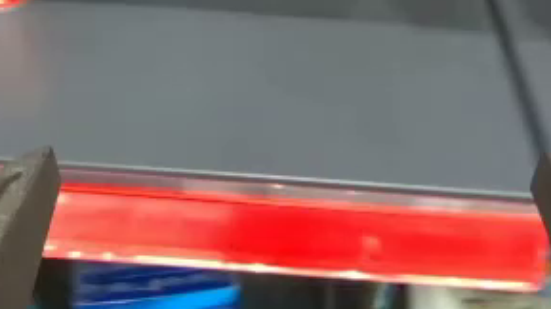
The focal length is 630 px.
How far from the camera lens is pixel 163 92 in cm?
33.8

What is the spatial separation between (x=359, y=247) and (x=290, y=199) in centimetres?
4.1

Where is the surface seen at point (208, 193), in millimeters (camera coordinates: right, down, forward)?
(-32, 19, 295)

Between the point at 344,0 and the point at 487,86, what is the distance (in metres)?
0.109

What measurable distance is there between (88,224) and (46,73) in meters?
0.102

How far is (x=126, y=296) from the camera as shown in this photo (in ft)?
1.784

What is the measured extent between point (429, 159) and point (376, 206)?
0.145 ft

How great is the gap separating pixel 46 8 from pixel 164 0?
0.073 meters

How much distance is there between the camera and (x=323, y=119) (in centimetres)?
33.1

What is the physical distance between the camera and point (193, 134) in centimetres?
31.8

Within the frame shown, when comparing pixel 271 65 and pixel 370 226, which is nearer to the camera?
pixel 370 226

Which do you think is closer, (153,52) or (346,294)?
(153,52)

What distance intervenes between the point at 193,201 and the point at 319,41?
0.141 m

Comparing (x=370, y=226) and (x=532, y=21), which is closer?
(x=370, y=226)

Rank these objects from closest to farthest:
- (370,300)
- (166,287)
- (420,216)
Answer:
(420,216) < (166,287) < (370,300)

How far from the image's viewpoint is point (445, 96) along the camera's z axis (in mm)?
349

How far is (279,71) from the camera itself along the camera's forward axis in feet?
1.166

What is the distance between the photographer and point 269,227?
294 millimetres

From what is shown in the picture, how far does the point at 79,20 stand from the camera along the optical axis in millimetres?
378

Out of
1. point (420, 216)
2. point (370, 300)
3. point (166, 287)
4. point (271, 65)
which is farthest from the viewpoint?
point (370, 300)

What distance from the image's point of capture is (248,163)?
0.306 metres

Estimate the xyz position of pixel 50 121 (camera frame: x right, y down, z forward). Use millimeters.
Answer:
(-117, -17, 318)

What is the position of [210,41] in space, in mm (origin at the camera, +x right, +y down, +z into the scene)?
(-39, -67, 371)
